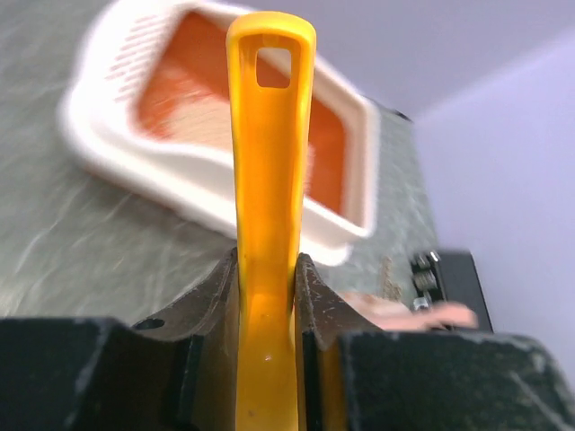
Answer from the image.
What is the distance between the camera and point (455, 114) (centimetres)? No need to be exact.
About 94 centimetres
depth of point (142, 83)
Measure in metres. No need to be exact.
About 0.39 metres
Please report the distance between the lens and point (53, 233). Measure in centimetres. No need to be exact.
About 38 centimetres
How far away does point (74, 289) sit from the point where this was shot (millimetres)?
About 372 millimetres
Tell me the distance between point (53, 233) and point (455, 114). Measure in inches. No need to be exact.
About 37 inches
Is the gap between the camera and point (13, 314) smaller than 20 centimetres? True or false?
False
